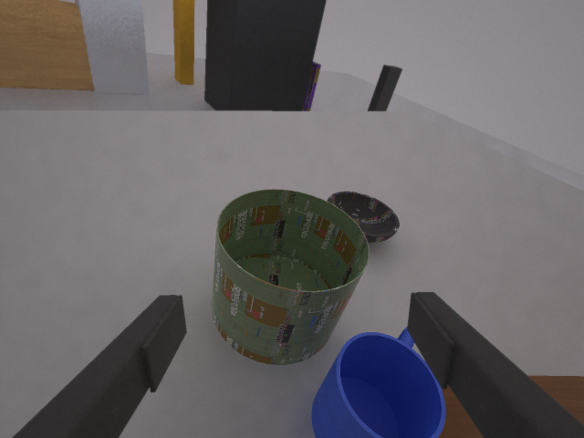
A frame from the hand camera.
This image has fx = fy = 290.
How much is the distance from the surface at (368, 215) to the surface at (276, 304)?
11.8 in.
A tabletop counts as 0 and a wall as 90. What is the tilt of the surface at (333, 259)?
90 deg.
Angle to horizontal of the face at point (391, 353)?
90 deg.
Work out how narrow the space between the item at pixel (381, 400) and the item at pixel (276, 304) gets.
0.9 in.
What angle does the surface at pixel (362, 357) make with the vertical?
0 deg.
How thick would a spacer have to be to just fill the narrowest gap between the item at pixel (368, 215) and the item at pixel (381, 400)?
5.6 in.
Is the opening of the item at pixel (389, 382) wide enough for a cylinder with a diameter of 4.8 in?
No.
